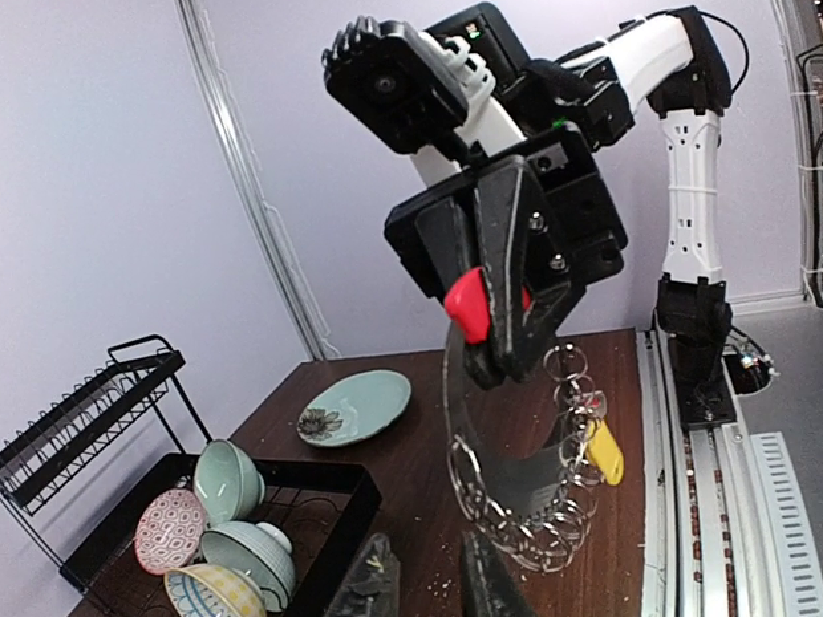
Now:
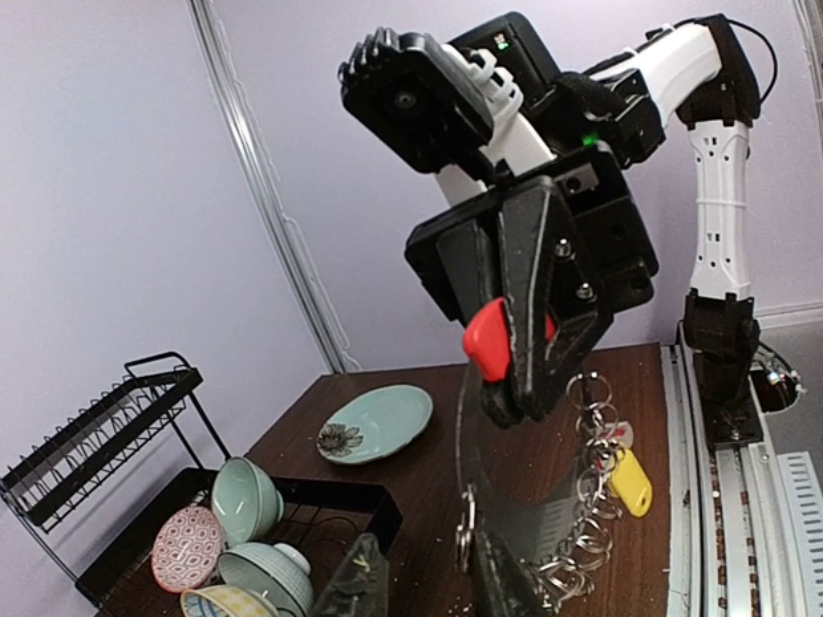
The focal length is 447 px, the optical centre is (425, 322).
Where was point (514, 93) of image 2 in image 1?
[487, 78]
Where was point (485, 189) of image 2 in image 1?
[459, 169]
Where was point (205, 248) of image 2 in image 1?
[187, 236]
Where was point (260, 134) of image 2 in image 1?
[243, 123]
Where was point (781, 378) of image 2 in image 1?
[754, 362]
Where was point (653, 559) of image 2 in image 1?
[629, 535]
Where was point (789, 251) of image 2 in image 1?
[763, 240]
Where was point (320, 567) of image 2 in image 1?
[301, 547]
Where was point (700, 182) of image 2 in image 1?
[671, 170]
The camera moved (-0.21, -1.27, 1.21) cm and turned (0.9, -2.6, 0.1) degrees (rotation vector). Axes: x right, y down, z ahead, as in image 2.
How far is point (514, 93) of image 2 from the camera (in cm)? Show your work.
Match in image 1: (487, 78)
Lens distortion: too large to triangulate
Depth: about 15.9 cm
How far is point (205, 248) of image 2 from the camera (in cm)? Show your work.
Match in image 1: (187, 236)
Lens distortion: too large to triangulate
Depth: about 75.3 cm
